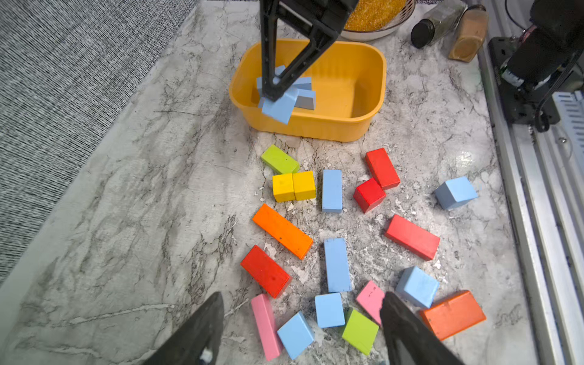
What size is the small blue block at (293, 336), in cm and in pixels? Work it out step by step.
Actual span ≈ 3.2 cm
Edge pixels: (283, 343), (310, 327)
Span in the image = √((310 − 283)² + (343 − 327)²) = 31 px
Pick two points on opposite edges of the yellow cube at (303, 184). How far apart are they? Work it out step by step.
Actual span ≈ 3.7 cm
Edge pixels: (302, 172), (306, 199)
Span in the image = √((306 − 302)² + (199 − 172)²) = 27 px
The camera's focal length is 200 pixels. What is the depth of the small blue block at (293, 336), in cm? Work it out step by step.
Depth = focal length × actual span ÷ span in the image = 200 × 3.2 ÷ 31 = 20.6 cm
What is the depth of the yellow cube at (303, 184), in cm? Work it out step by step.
Depth = focal length × actual span ÷ span in the image = 200 × 3.7 ÷ 27 = 27.4 cm
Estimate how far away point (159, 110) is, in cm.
40.6
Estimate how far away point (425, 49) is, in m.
0.413
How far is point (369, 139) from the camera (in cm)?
33.8
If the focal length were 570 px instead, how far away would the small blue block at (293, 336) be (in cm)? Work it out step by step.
Depth = focal length × actual span ÷ span in the image = 570 × 3.2 ÷ 31 = 58.8 cm
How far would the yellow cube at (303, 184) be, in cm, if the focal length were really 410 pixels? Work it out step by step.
Depth = focal length × actual span ÷ span in the image = 410 × 3.7 ÷ 27 = 56.2 cm
